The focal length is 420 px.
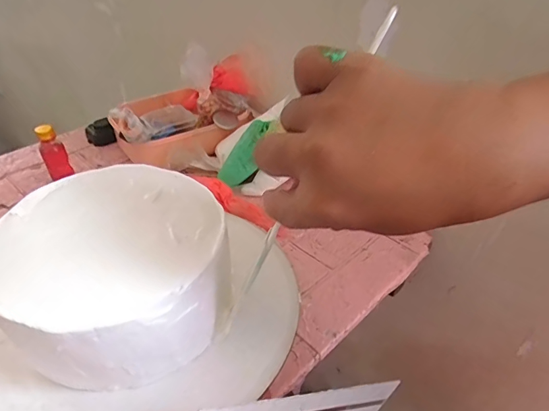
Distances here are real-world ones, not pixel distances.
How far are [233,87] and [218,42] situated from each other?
23.2cm

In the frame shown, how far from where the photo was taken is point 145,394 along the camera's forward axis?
278mm

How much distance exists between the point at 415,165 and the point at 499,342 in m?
0.53

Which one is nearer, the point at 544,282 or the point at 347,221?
the point at 347,221

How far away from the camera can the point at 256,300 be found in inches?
13.34

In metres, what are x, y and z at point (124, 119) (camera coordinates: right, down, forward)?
(-0.202, -0.115, 0.595)

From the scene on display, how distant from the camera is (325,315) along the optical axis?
1.488ft

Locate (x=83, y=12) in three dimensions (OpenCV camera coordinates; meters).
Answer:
(-0.438, -0.441, 1.031)

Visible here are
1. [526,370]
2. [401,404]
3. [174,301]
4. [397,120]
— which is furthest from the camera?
[401,404]

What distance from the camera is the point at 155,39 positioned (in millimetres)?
932

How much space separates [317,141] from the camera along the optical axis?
181 millimetres

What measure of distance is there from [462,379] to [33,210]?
67.0 centimetres

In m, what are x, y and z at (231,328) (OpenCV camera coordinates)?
(-0.033, 0.095, 0.320)

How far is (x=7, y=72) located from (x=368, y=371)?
1.62 metres

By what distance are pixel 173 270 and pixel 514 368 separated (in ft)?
1.85

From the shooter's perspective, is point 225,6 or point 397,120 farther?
point 225,6

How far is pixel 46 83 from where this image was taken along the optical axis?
140.7cm

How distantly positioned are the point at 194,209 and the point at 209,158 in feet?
1.22

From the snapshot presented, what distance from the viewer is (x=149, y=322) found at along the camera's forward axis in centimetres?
24.2

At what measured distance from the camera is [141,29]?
0.93 meters

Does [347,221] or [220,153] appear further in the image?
[220,153]

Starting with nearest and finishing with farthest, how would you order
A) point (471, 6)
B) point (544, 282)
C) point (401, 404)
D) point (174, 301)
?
point (174, 301) < point (471, 6) < point (544, 282) < point (401, 404)

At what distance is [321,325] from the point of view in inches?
17.49
